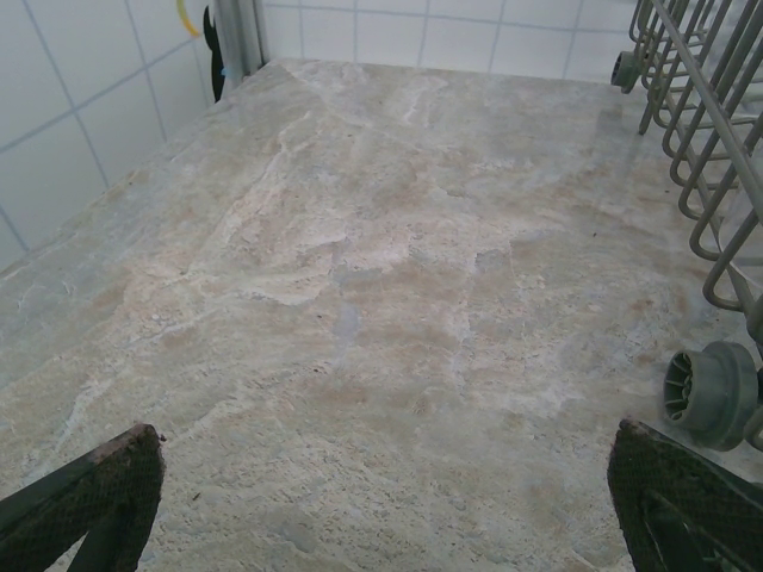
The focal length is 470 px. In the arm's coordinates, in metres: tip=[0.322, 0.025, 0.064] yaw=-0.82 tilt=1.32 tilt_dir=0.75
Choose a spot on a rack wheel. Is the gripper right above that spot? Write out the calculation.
Rack wheel: at (709, 393)
Where the gripper would land: (382, 555)
Error right in the picture: about 0.105 m
Error up in the picture: about 0.040 m
Picture right, in the arm's axes = (cos(yaw), sin(yaw)) = (cos(-0.82), sin(-0.82)) = (0.682, -0.731)
Picture up, in the arm's axes = (-sin(yaw), cos(yaw)) = (0.731, 0.682)
Move = error right * picture right + error up * picture up = 0.105 * (0.682, -0.731) + 0.040 * (0.731, 0.682) = (0.101, -0.049) m
Target = tip + move = (0.322, 0.025) + (0.101, -0.049) = (0.423, -0.024) m
Length of the move = sqrt(0.101^2 + (-0.049)^2) = 0.112 m
Lined up (within 0.02 m)? 0.112 >= 0.02, so no
